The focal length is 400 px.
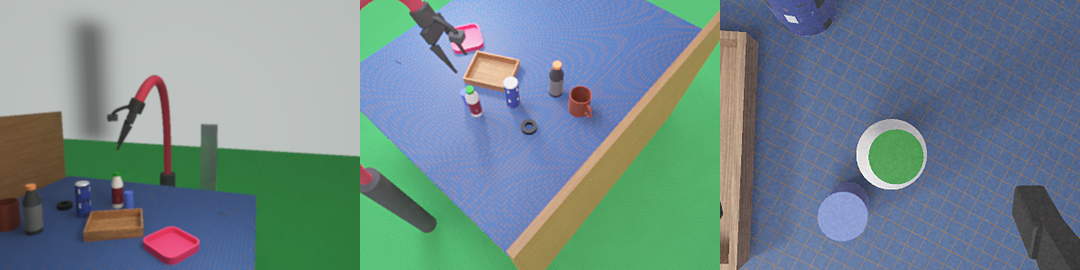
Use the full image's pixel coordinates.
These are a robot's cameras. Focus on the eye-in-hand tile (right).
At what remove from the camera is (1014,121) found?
0.370 meters

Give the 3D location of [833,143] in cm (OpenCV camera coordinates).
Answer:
(-5.9, 0.7, 35.7)

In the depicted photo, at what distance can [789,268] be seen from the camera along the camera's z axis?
1.157ft

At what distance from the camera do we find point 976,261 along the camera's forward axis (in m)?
0.365

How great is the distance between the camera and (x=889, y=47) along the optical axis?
363 millimetres

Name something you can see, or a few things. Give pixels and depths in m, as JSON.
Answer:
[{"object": "cylinder", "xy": [843, 212], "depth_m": 0.288}, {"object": "bottle", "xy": [891, 154], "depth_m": 0.216}]

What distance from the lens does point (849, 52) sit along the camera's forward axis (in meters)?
0.360

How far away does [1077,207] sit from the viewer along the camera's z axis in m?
0.373

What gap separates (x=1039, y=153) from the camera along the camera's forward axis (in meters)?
0.371

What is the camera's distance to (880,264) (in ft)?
1.176

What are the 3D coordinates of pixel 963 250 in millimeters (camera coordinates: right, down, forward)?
(58, 107, 364)
